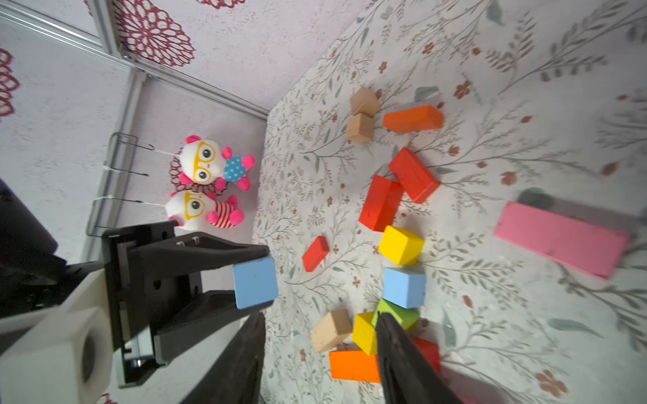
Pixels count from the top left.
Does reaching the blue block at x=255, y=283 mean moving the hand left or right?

Left

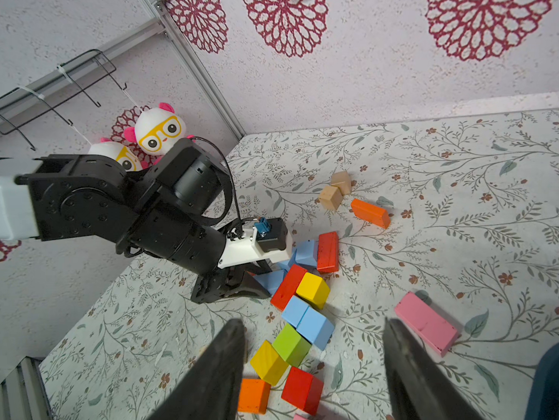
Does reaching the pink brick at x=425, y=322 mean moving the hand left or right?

Right

